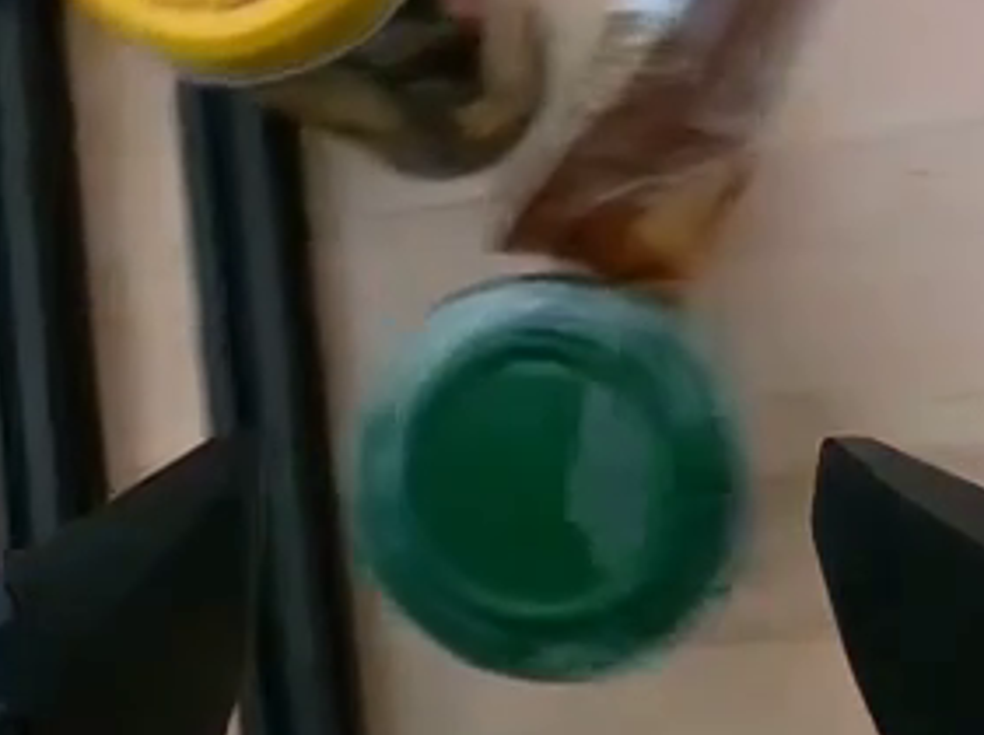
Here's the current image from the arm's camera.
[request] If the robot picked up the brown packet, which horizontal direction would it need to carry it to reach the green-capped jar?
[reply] left
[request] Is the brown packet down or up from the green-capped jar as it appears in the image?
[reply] up
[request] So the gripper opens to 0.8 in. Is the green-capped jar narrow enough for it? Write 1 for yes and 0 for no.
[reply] 0
